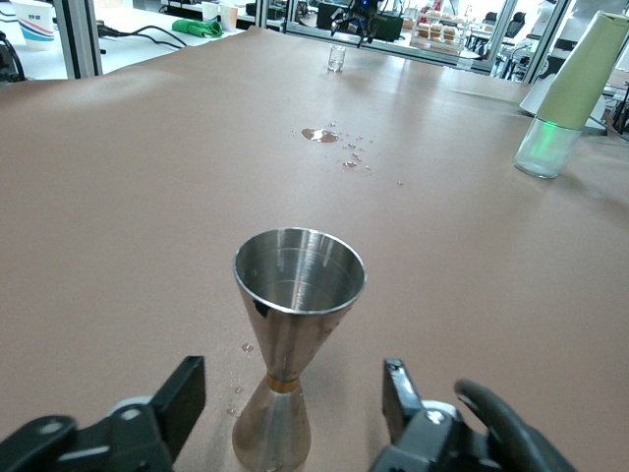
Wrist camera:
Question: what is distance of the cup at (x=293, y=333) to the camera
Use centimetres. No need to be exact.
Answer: 12

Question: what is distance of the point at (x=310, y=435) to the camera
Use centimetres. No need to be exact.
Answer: 20

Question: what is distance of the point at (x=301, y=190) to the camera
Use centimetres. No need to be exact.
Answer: 44

